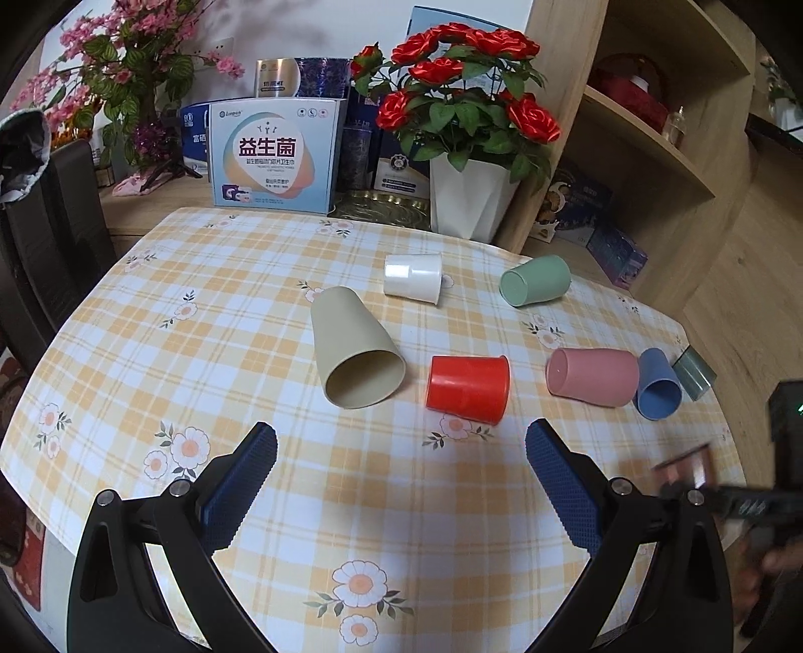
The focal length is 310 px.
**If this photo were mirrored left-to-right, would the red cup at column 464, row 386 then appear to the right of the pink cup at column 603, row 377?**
Yes.

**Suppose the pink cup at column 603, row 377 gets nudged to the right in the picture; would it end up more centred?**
No.

